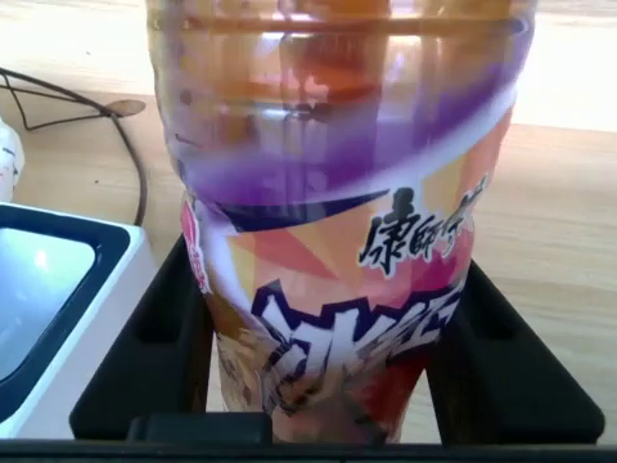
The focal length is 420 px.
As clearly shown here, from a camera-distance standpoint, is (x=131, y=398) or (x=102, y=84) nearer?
(x=131, y=398)

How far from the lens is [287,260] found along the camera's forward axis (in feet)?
0.227

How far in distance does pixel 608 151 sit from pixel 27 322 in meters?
0.424

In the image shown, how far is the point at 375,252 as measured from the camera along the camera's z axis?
6.9 cm

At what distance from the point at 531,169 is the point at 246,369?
325mm

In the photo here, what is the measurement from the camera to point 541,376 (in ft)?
0.245

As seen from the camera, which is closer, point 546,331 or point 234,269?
point 234,269

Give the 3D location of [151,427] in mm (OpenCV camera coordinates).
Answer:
(-23, 28, 59)

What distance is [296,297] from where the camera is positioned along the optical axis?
73 mm

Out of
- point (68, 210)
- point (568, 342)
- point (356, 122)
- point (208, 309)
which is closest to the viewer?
point (356, 122)

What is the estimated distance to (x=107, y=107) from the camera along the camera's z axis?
1.452 ft

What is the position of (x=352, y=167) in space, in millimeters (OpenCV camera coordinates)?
(6, -9, 61)

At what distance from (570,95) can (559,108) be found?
0.043 feet

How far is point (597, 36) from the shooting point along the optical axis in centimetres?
32.7

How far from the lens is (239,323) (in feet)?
0.270

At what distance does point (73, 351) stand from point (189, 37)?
13.0cm

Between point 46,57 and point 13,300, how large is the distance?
38.6 centimetres

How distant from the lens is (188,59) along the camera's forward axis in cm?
6.1

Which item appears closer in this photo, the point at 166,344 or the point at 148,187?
the point at 166,344

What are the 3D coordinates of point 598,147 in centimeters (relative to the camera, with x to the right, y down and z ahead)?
(24.2, -7.1, 36.5)

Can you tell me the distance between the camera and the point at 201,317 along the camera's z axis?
88 millimetres

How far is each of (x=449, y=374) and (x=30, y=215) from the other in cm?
19.5

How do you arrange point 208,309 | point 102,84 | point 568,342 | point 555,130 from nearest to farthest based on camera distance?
1. point 208,309
2. point 568,342
3. point 555,130
4. point 102,84
